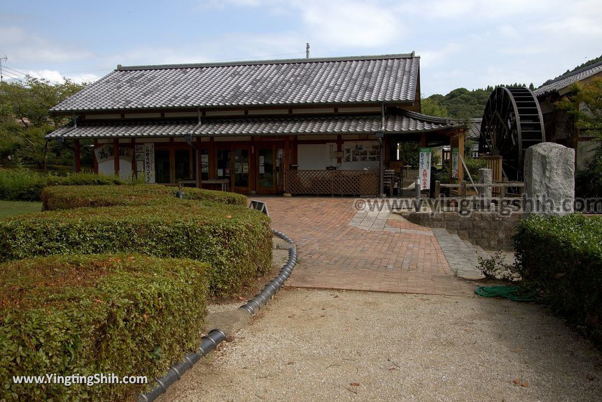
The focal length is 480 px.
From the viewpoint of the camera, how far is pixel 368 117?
1944cm

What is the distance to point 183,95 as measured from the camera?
21.6 metres

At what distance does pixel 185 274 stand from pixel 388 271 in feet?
15.3

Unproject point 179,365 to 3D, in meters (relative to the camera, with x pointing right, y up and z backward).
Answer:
(-0.90, -1.22, -3.58)

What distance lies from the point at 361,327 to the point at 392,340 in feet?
1.46

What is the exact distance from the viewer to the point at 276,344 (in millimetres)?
4453

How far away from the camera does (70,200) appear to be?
30.7ft

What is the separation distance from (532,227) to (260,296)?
3723mm

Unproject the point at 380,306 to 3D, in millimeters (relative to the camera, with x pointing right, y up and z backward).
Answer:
(951, -1253, -5726)

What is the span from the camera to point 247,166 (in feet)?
68.2

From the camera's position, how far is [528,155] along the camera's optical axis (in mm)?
7802

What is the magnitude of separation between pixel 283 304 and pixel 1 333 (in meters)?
3.64

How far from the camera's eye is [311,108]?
20.2 metres

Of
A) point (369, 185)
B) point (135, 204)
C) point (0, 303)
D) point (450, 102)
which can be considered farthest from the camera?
point (450, 102)

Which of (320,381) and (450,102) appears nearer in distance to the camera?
(320,381)

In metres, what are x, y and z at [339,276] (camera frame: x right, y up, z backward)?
(0.57, -1.13, -7.22)

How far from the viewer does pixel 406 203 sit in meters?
14.9

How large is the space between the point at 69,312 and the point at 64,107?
2161 centimetres

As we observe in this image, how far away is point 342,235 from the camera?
36.5 feet

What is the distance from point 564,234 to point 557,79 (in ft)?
80.9

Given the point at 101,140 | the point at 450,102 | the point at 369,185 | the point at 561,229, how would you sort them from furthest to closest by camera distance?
1. the point at 450,102
2. the point at 101,140
3. the point at 369,185
4. the point at 561,229

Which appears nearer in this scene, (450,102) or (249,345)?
(249,345)
